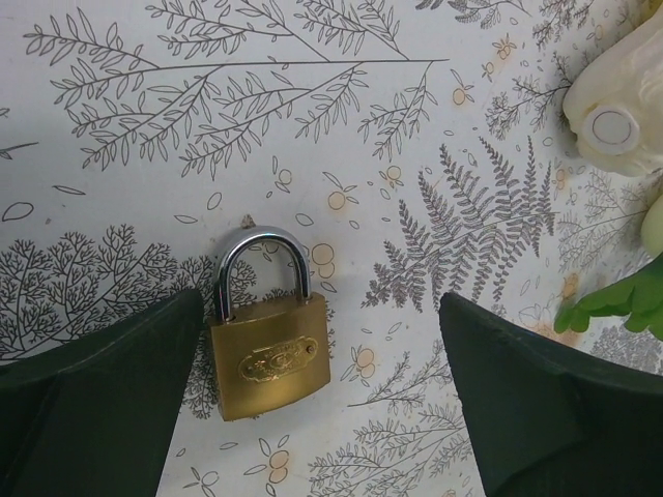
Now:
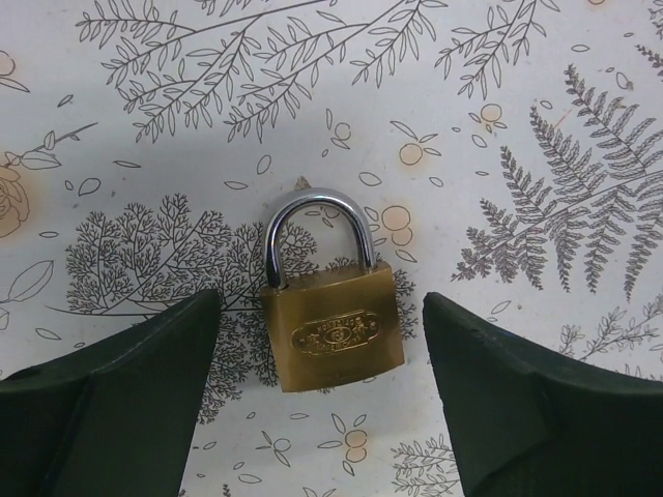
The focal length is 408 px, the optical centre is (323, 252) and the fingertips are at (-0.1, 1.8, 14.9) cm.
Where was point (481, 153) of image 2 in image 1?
[386, 204]
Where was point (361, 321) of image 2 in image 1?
[301, 346]
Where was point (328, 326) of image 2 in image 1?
[274, 353]
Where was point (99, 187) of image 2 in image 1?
[31, 213]
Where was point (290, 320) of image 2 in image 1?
[239, 349]
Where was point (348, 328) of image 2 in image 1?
[291, 353]
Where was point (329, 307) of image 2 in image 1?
[275, 335]
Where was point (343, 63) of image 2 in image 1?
[289, 119]
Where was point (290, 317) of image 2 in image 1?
[239, 346]
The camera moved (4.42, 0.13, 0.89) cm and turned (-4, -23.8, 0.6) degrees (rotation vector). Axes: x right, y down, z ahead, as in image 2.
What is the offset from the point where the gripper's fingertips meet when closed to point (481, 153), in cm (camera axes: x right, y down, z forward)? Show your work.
Match in image 1: (386, 204)
Lens distortion: small
Corrected for the turn = (386, 204) rotated by (4, 23.8, -0.6) degrees = (585, 162)
Disparity in x = 585 − 481 = 104 px
Pixels from centre = 585 − 323 = 262 px
Depth = (focal length × move right − pixels from centre × move ahead) / disparity = (408 × 4.42 − 262 × 0.89) / 104 = (1803.36 − 233.18) / 104 = 1570.18 / 104 = 15.1 cm
Right of the camera = (x − centre x) × depth / focal length = (481 − 323) × 15.1 / 408 = 5.8 cm
Down from the camera = (y − centre y) × depth / focal length = (153 − 252) × 15.1 / 408 = -3.7 cm
From the fingertips = (right, down, depth) − fingertips = (5.8, -3.7, 15.1) − (-0.1, 1.8, 14.9) = (5.9, -5.5, 0.2) cm
Between the fingers? no
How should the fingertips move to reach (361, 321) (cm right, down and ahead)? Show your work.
Match in image 1: (301, 346)
Lens distortion: small
Corrected for the turn = (301, 346) rotated by (4, 23.8, -0.6) degrees = (477, 321)
Disparity in x = 477 − 361 = 116 px
Pixels from centre = 477 − 323 = 154 px
Depth = (focal length × move right − pixels from centre × move ahead) / disparity = (408 × 4.42 − 154 × 0.89) / 116 = (1803.36 − 137.06) / 116 = 1666.3 / 116 = 14.4 cm
Right of the camera = (x − centre x) × depth / focal length = (361 − 323) × 14.4 / 408 = 1.3 cm
Down from the camera = (y − centre y) × depth / focal length = (321 − 252) × 14.4 / 408 = 2.4 cm
From the fingertips = (right, down, depth) − fingertips = (1.3, 2.4, 14.4) − (-0.1, 1.8, 14.9) = (1.4, 0.6, -0.5) cm
Between the fingers? yes
